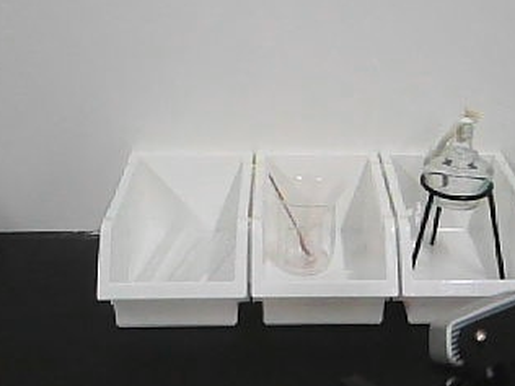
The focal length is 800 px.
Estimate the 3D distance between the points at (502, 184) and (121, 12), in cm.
49.3
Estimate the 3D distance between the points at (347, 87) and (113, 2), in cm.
29.6
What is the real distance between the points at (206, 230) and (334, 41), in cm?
29.5
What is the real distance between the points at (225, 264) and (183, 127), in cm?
17.8
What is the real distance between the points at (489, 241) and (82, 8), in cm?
57.4
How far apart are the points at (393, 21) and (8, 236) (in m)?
0.568
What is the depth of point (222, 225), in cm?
104.5
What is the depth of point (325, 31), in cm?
95.4
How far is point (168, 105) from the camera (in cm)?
98.7
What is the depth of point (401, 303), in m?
0.855
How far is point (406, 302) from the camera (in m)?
0.849
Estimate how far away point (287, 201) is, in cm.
101.5
